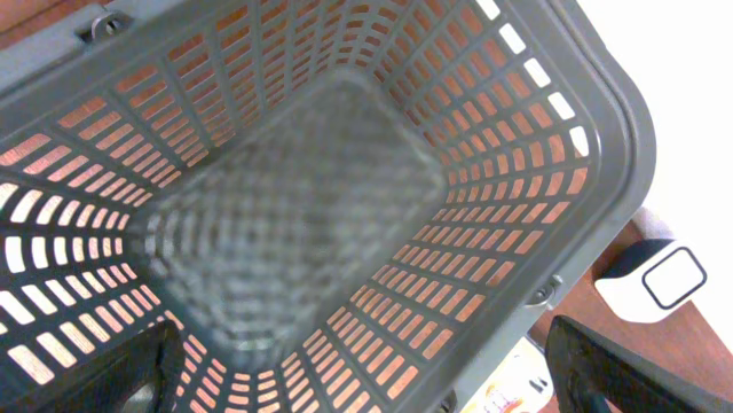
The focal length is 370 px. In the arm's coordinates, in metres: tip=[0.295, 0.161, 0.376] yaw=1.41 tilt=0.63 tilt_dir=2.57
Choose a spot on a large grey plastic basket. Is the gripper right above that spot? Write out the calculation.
Large grey plastic basket: at (191, 108)
Where the gripper would land: (280, 268)
Error right in the image: about -0.086 m
Error up in the image: about 0.137 m
Image right, in the arm's axes = (cos(yaw), sin(yaw)) = (cos(1.41), sin(1.41)) = (0.160, 0.987)
Image up, in the arm's axes = (-sin(yaw), cos(yaw)) = (-0.987, 0.160)
Move = error right * image right + error up * image up = -0.086 * (0.160, 0.987) + 0.137 * (-0.987, 0.160) = (-0.149, -0.063) m
Goal = tip + move = (0.295, 0.161) + (-0.149, -0.063) = (0.146, 0.098) m
Distance to move = sqrt((-0.149)^2 + (-0.063)^2) = 0.162 m
Lined up (within 0.02 m)? 0.162 >= 0.02, so no
